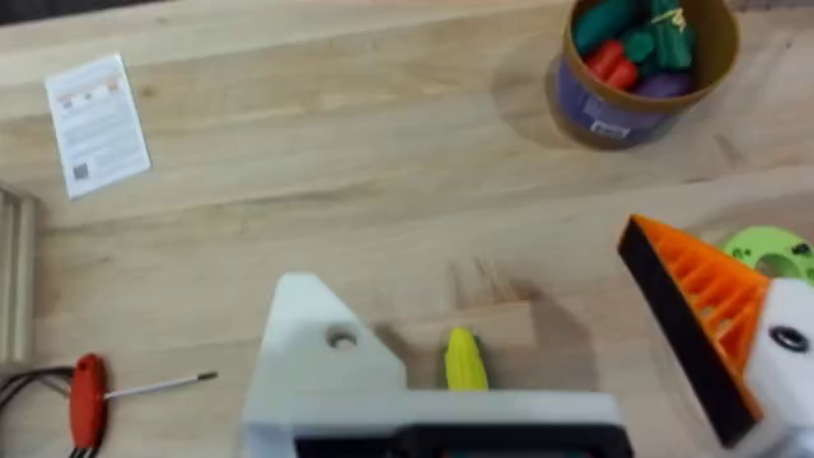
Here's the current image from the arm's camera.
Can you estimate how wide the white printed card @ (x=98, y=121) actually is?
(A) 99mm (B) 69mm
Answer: (A) 99mm
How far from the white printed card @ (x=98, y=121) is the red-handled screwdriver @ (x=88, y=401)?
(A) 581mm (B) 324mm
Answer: (B) 324mm
